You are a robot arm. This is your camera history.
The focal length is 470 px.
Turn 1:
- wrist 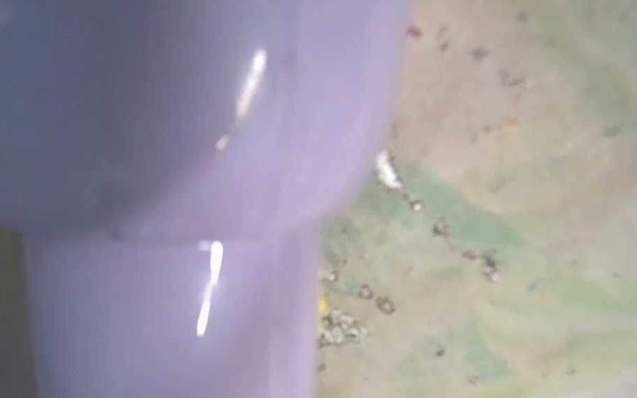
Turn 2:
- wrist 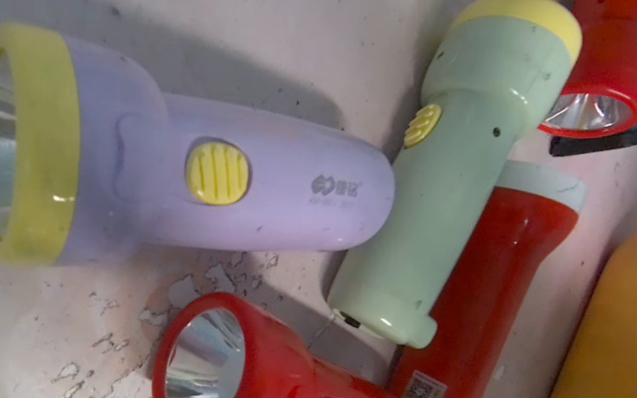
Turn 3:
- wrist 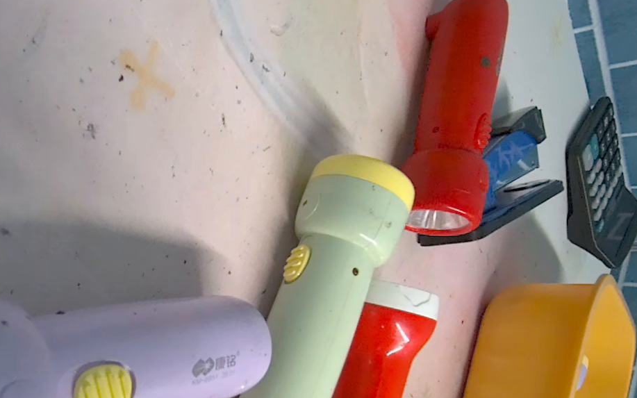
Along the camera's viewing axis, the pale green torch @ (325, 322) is 19.8 centimeters out.
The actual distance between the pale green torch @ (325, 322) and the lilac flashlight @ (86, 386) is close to 11.4 centimeters.
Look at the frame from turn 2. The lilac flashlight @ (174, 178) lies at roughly 10.3 centimeters from the camera.
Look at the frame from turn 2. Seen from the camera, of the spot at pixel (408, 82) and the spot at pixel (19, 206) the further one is the spot at pixel (408, 82).
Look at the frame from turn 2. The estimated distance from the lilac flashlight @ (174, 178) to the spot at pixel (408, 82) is 14.3 centimeters.
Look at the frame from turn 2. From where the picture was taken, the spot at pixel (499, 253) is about 23.0 centimeters away.
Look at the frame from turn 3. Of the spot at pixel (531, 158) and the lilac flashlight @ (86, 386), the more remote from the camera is the spot at pixel (531, 158).
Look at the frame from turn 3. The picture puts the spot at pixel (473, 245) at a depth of 41.9 centimeters.
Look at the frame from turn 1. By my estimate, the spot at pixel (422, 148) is 8.6 centimeters from the camera.
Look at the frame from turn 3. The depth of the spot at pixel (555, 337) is 38.4 centimeters.
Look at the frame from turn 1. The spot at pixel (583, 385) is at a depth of 10.4 centimeters.
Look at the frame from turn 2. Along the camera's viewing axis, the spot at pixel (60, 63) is 8.2 centimeters out.
